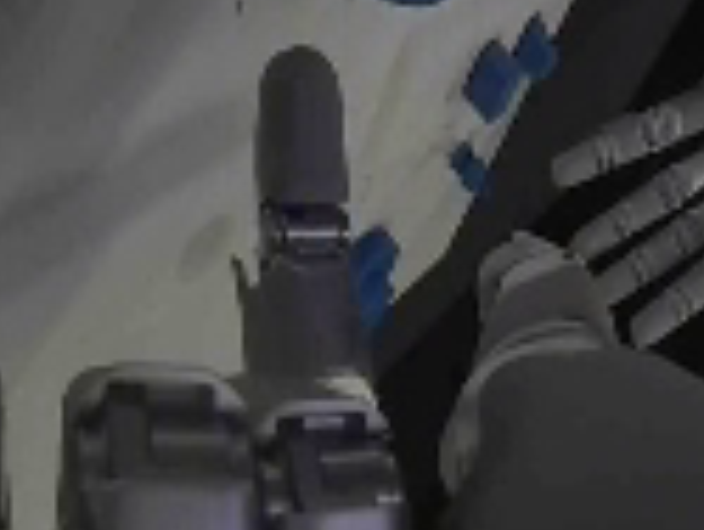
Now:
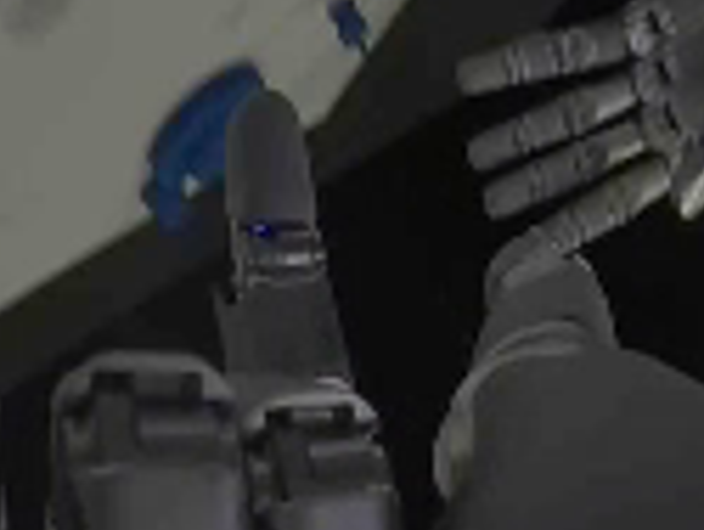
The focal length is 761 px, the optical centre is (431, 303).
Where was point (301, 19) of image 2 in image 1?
[423, 174]
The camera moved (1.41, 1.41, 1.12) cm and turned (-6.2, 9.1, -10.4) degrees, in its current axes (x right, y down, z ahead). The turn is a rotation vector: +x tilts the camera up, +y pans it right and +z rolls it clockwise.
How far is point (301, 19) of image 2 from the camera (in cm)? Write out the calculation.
In image 1: (423, 174)
Lens distortion: too large to triangulate
Depth by eye ≈ 35.5 cm
